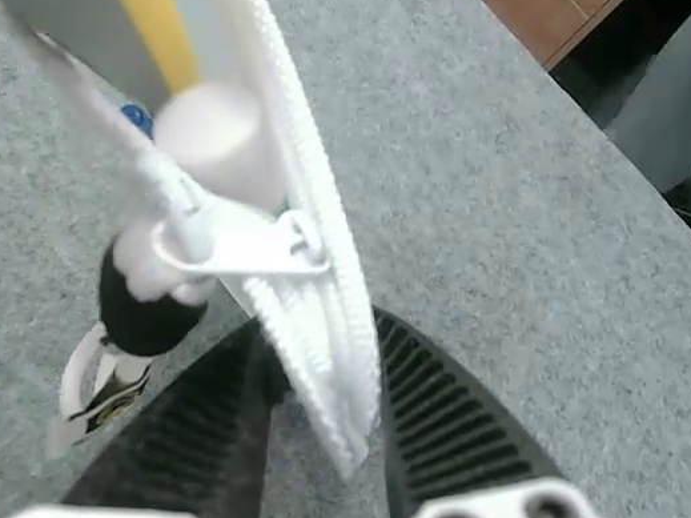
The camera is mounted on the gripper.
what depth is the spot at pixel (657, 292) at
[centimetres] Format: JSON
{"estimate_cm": 41.1}
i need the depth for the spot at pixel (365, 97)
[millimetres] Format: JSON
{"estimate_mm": 376}
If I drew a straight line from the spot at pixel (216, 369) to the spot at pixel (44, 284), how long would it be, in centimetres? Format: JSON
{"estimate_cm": 18.9}
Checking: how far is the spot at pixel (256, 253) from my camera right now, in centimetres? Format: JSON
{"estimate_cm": 10.8}
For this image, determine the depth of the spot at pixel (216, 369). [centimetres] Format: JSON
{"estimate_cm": 11.3}
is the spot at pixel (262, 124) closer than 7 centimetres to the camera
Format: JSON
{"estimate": false}
